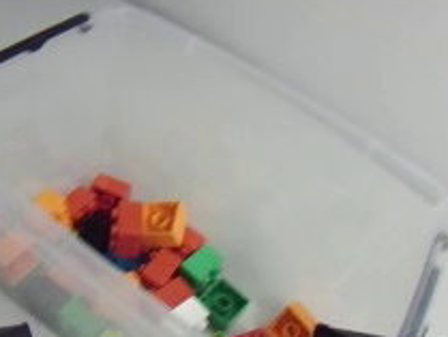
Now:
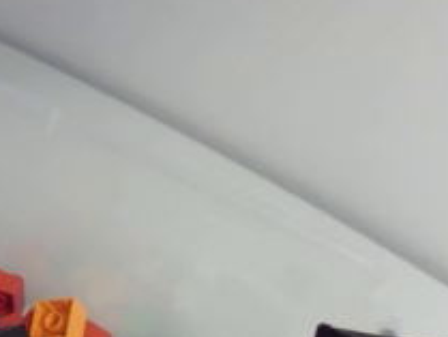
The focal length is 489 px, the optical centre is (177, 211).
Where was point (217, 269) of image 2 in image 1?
[310, 181]
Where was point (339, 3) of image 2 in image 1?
out of view
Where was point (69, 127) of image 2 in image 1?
[202, 54]
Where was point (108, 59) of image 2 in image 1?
[205, 13]
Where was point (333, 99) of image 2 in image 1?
[406, 70]
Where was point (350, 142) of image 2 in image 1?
[417, 110]
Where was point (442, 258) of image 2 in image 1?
out of view
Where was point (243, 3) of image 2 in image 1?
out of view
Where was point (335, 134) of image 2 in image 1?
[404, 101]
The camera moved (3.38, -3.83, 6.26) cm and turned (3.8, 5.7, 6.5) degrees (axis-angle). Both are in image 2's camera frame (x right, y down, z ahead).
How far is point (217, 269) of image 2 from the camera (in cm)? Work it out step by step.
In image 1: (310, 181)
Lens distortion: small
Without the rotation = (310, 181) rotated by (-3.8, -5.7, -6.5) degrees = (256, 202)
Parallax in y = 202 − 269 = -67 px
Pixels from centre = 202 − 211 = -9 px
Depth = (focal length × move down − pixels from centre × move ahead) ÷ parallax = (489 × (-3.83) − (-9) × 6.26) ÷ (-67) = (-1872.87 − (-56.34)) ÷ (-67) = -1816.53 ÷ (-67) = 27.1 cm
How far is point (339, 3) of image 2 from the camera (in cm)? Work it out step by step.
In image 1: out of view, so can't triangulate
Depth by eye ≈ 40.6 cm
